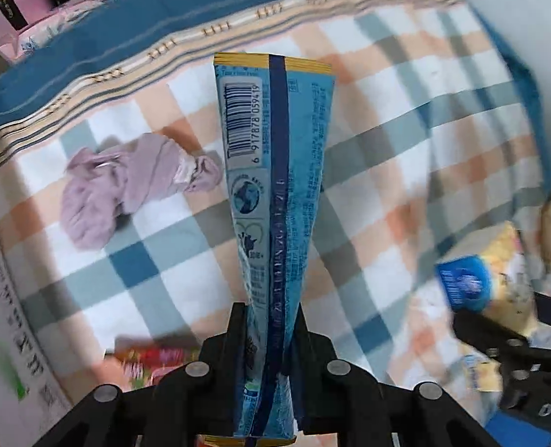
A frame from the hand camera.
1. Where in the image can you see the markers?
I can't see the markers here.
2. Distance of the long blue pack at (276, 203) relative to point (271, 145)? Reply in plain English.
The real-world distance between point (271, 145) and the long blue pack at (276, 203) is approximately 1.7 cm.
